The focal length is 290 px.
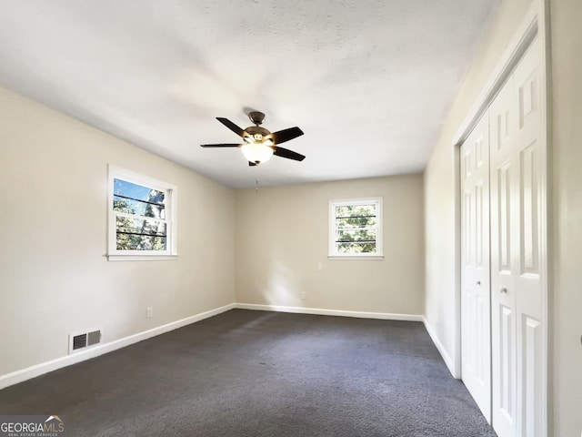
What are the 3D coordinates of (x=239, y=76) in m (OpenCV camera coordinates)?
(-0.39, -1.09, 2.26)

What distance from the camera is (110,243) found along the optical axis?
11.1 feet

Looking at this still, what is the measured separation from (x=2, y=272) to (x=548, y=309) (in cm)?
361

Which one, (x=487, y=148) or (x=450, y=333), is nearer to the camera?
(x=487, y=148)

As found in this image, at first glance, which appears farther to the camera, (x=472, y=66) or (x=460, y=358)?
(x=460, y=358)

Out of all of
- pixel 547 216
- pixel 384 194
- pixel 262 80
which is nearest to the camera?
pixel 547 216

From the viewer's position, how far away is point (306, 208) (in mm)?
5711

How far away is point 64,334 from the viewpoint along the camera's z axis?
289cm

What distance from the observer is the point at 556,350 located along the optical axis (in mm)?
1036

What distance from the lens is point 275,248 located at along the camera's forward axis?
5.86 meters

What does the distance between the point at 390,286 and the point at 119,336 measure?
4.08 metres

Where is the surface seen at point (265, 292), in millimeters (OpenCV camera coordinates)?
(-518, 1483, 5883)

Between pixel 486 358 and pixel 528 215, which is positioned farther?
pixel 486 358

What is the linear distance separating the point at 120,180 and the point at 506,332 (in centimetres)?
404

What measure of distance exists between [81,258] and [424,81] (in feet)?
12.0

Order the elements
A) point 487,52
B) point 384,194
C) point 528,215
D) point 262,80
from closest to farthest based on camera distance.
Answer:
point 528,215 < point 487,52 < point 262,80 < point 384,194

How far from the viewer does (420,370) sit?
2830 millimetres

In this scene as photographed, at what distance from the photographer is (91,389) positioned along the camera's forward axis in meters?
2.43

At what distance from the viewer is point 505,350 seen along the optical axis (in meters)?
1.67

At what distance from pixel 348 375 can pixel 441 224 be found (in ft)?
6.15

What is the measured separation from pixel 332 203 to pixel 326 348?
109 inches

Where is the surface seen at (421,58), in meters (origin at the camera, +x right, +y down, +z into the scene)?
(0.91, -1.11, 2.05)

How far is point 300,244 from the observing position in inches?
224
